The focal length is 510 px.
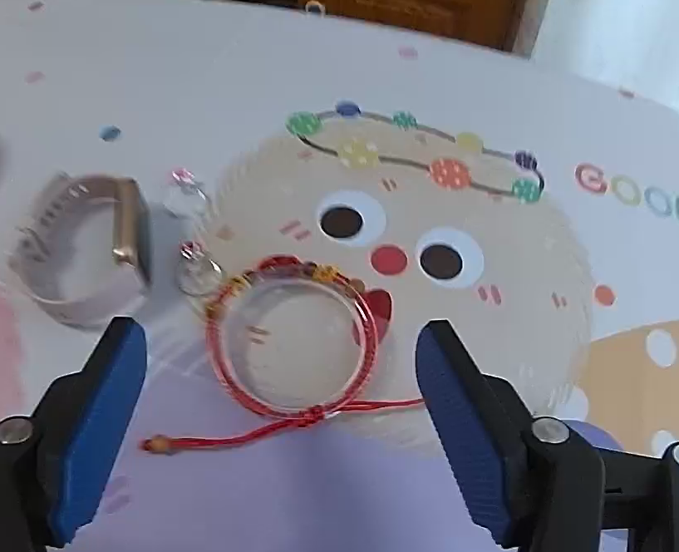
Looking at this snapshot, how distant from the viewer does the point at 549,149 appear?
0.831 ft

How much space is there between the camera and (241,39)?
0.946 ft

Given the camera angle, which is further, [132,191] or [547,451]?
[132,191]

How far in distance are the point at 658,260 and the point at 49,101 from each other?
34.2 cm

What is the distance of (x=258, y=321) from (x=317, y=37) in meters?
0.20

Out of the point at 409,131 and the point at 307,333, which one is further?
the point at 409,131

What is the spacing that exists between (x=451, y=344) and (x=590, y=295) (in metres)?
0.13

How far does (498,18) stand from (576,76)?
46.6 cm

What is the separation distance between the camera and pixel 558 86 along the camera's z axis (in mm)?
287

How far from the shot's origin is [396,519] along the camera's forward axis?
0.506 feet

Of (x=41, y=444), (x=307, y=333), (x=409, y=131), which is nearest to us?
(x=41, y=444)

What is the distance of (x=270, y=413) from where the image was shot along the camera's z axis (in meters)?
0.17

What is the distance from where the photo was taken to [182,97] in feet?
0.84

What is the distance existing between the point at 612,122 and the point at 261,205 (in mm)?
218

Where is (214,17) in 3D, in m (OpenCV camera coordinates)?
(-0.082, -0.171, 0.302)

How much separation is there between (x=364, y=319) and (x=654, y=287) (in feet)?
0.47

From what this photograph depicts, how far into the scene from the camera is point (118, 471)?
154 mm

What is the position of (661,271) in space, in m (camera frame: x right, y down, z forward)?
(0.159, 0.003, 0.215)

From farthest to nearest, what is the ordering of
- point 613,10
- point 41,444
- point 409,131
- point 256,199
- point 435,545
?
point 613,10
point 409,131
point 256,199
point 435,545
point 41,444

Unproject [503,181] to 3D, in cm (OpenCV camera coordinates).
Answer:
(8.1, -4.4, 23.8)

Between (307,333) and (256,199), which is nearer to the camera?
(307,333)

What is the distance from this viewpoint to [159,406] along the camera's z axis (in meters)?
0.17

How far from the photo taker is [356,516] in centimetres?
15.4
